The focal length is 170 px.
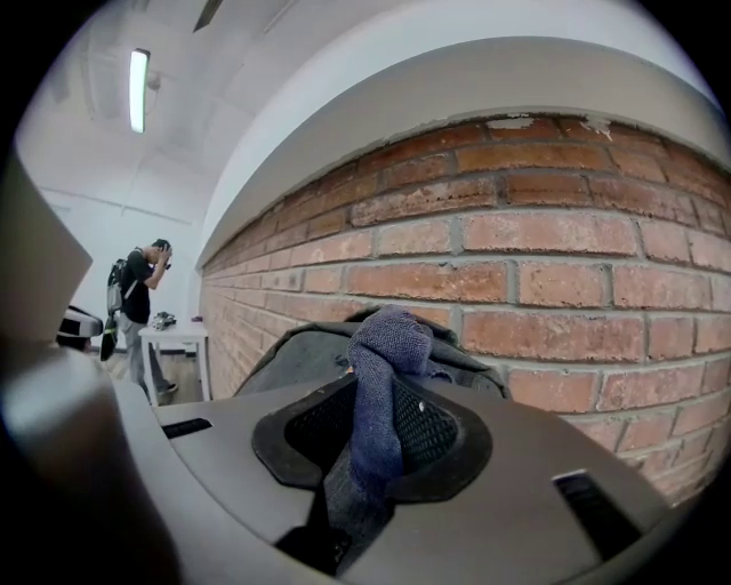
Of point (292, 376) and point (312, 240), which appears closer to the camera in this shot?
point (292, 376)

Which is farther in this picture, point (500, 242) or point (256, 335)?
point (256, 335)

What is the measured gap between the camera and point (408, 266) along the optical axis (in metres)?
0.228

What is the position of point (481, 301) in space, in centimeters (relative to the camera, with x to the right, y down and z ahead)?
(12.0, 1.1, 17.4)

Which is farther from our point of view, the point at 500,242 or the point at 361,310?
the point at 361,310

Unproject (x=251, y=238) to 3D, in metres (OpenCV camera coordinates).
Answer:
(-0.501, -0.218, 0.613)

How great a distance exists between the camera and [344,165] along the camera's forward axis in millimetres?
328

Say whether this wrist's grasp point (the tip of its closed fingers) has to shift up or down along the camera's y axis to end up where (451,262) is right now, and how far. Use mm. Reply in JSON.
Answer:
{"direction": "up", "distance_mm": 88}

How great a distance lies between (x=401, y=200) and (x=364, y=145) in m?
0.122

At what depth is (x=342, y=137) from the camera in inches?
8.80

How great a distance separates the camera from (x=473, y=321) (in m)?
0.176

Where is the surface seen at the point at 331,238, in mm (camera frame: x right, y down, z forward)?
(-79, -102, 320)

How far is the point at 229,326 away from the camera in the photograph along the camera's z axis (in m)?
0.689

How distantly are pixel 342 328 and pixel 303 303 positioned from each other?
190 mm

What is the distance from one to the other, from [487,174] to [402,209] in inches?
5.02

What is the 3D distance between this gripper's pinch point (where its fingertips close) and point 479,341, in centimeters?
14.0

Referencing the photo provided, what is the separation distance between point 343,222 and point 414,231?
14.5 cm

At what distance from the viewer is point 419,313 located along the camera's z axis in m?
0.211

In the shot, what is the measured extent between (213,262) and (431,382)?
79.13 inches

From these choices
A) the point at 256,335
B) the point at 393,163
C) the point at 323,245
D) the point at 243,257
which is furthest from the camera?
the point at 243,257

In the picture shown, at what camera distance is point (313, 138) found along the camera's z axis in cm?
22.3

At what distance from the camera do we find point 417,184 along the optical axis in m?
0.231

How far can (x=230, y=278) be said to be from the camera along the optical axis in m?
0.761

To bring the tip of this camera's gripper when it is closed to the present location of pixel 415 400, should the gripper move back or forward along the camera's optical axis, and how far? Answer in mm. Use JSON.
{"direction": "back", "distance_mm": 29}

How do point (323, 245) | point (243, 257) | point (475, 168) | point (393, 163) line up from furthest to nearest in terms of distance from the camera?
point (243, 257) → point (323, 245) → point (393, 163) → point (475, 168)

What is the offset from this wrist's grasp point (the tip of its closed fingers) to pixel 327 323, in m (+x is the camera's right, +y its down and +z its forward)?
(-0.049, -0.012, 0.100)

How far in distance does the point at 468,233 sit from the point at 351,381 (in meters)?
0.200
